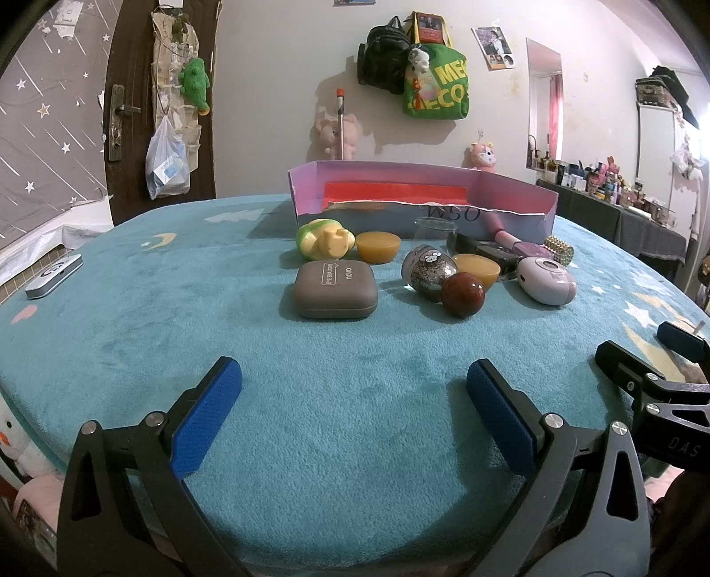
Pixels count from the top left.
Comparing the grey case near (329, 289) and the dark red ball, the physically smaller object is the dark red ball.
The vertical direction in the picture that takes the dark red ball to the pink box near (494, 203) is up.
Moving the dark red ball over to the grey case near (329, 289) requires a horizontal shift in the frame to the left.
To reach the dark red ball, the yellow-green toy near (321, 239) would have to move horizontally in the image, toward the right.
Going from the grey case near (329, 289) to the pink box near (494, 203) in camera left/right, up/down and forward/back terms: 10.1 inches right, 5.6 inches up and 10.5 inches forward.
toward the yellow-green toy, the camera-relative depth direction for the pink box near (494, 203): closer
